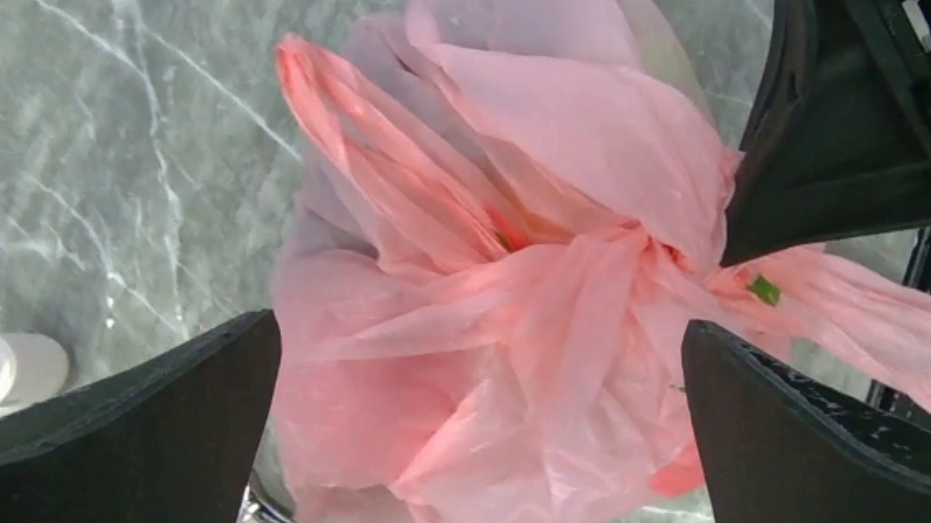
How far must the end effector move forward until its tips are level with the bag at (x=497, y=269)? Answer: It's 2.5 in.
